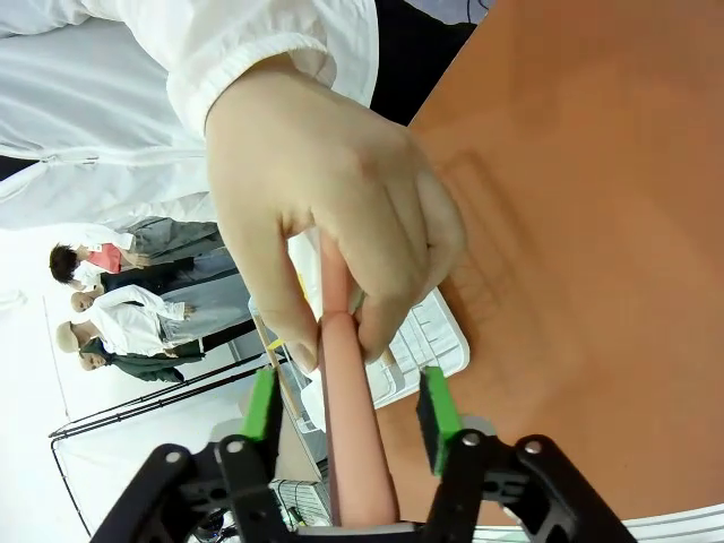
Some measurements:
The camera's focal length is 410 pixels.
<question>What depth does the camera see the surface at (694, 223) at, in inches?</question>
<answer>10.7</answer>
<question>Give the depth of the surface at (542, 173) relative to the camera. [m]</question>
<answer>0.402</answer>
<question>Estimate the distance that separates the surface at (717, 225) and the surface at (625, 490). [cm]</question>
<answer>31.5</answer>
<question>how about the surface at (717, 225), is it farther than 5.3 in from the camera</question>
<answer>Yes</answer>
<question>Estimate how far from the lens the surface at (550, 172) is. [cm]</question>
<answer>39.3</answer>
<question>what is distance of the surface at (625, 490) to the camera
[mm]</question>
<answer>369</answer>
